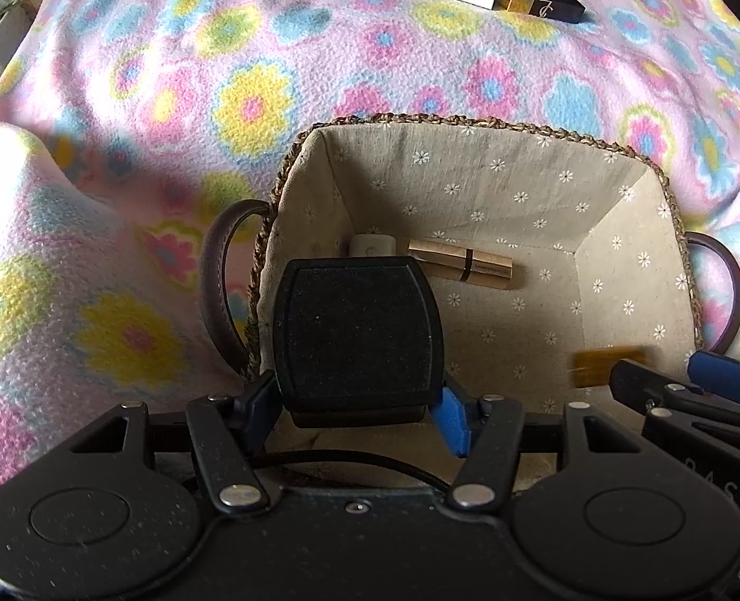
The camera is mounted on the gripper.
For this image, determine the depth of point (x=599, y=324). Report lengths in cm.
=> 24.0
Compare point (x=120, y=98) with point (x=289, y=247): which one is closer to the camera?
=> point (x=289, y=247)
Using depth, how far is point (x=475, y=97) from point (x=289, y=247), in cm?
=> 14.7
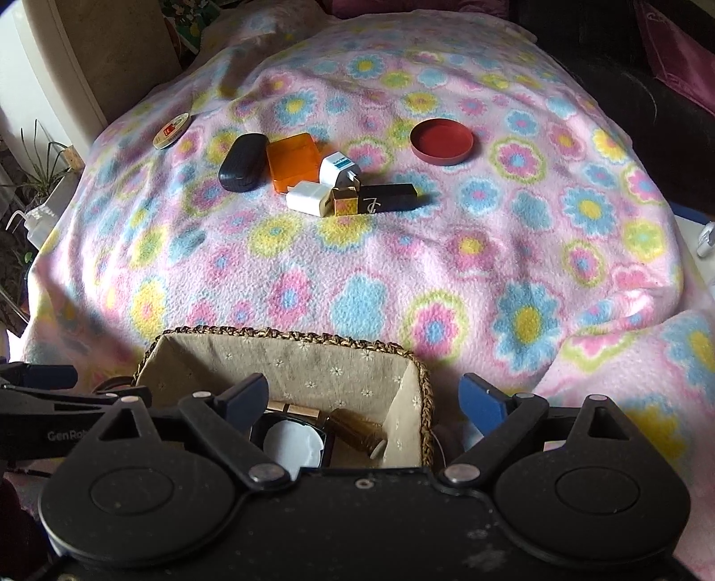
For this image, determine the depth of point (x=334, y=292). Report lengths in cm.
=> 26.5
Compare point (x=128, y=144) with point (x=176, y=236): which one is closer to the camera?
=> point (x=176, y=236)
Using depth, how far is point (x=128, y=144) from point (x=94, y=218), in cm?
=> 14.3
